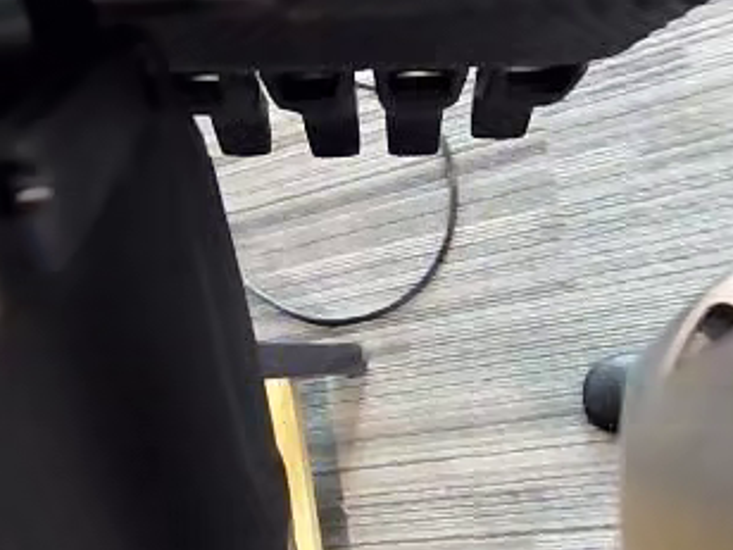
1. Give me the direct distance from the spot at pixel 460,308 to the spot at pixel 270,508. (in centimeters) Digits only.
52.6
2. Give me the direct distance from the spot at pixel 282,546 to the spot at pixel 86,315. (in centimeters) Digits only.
3.9
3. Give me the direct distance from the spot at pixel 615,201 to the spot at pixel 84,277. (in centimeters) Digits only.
55.5
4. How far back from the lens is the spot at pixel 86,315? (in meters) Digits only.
0.050
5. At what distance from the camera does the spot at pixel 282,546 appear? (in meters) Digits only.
0.077
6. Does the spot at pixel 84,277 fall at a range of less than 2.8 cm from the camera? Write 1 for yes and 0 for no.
0
